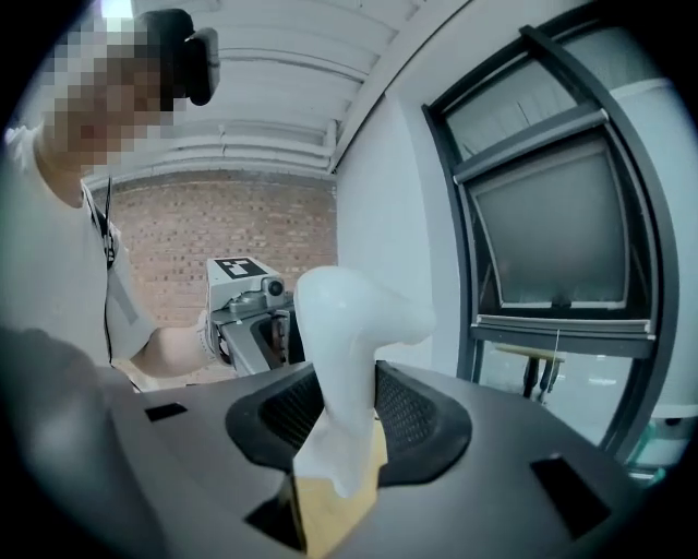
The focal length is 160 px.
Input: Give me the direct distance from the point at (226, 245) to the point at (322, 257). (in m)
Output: around 0.932 meters
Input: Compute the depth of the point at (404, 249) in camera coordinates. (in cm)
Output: around 83.7 centimeters
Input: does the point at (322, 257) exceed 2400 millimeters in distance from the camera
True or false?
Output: false
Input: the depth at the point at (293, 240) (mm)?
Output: around 1558 millimeters
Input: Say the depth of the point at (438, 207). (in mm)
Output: around 743 millimeters
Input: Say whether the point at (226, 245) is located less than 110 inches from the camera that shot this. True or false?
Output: true
